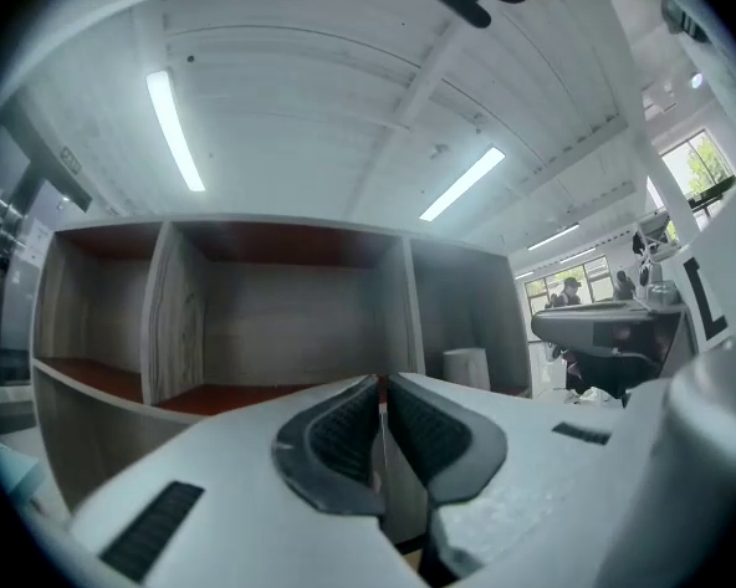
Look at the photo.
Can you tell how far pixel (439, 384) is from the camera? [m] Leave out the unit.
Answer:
0.09
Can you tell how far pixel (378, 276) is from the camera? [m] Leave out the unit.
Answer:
0.33
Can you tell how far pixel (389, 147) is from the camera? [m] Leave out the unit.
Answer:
1.37
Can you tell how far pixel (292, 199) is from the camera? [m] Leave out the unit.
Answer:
2.22
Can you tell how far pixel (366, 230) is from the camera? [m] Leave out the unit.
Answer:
0.23
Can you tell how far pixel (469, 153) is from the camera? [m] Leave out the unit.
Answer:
1.55
